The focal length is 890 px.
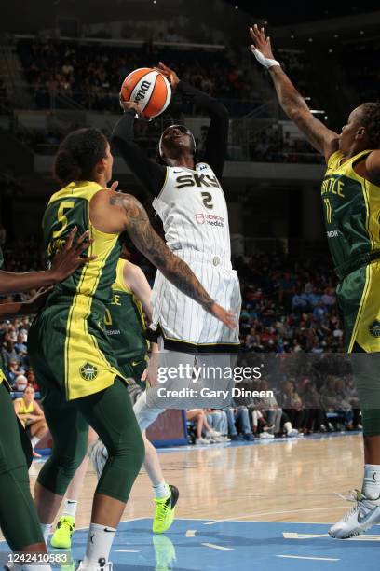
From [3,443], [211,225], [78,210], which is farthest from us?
[211,225]

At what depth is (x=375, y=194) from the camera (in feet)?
14.2

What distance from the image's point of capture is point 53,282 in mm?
3824

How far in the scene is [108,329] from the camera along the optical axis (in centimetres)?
604

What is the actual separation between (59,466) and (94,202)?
136 centimetres

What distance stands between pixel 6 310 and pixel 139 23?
26.3 meters

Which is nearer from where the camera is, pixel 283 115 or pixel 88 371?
pixel 88 371

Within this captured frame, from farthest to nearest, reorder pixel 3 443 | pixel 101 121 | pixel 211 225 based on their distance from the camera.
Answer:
pixel 101 121 → pixel 211 225 → pixel 3 443

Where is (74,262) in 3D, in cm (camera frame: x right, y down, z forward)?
(-50, -10, 386)

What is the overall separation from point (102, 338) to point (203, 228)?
168 centimetres

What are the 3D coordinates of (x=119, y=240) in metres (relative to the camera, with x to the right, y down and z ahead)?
(-0.33, -0.21, 4.11)

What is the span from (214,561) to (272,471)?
5.63m

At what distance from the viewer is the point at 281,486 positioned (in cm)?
910

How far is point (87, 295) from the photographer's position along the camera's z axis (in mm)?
3984

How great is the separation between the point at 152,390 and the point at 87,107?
58.7ft

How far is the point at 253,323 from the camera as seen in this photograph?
70.4ft

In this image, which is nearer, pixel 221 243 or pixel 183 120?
pixel 221 243

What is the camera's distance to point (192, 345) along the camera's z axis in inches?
224

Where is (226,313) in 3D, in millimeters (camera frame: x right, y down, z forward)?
(176, 136, 4246)

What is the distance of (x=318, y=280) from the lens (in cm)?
2592

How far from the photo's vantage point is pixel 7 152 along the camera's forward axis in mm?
22688

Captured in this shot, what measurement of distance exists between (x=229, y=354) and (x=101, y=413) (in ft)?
7.04

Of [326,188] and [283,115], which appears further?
[283,115]
